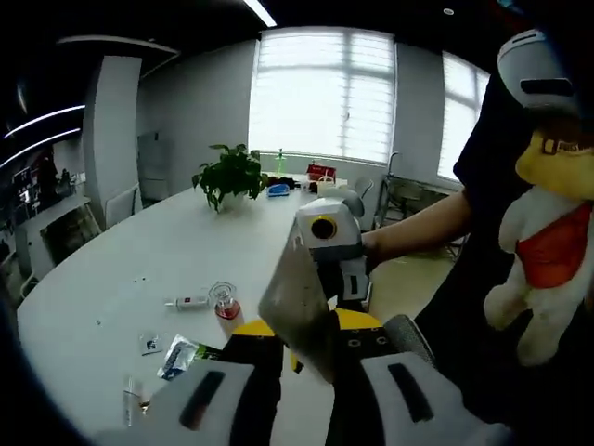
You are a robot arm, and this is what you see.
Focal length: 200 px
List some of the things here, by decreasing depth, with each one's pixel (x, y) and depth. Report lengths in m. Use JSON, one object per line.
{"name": "red box", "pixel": [315, 172], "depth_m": 1.383}
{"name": "green potted plant", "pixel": [225, 183], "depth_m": 0.842}
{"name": "small clear tube", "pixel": [181, 304], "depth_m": 0.380}
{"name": "silver green packet", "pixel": [182, 352], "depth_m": 0.284}
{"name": "glass bottle", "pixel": [227, 309], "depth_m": 0.277}

